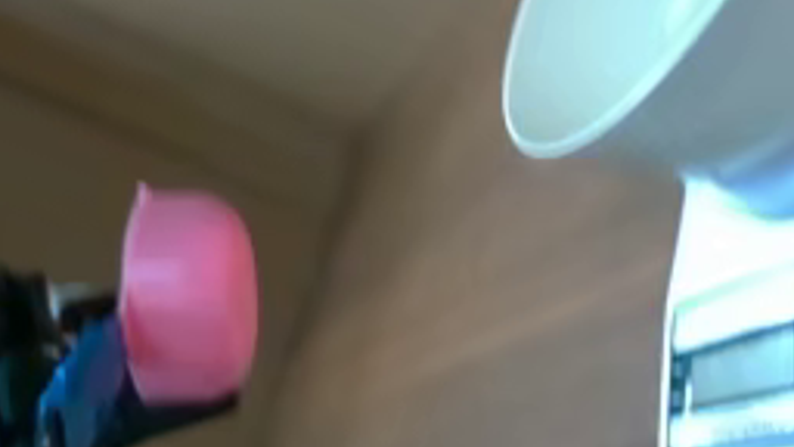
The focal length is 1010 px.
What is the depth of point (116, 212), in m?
1.060
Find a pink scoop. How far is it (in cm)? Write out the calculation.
Position in the image: (187, 311)
Edge pixels: (187, 194), (187, 401)
Apparent size = 401 − 194 = 207 px
Real size ≈ 6.8 cm
Distance from the camera = focal length × real size ÷ apparent size = 1010 × 6.8 ÷ 207 = 33.2 cm
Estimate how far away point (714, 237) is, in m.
0.354
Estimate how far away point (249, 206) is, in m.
1.094
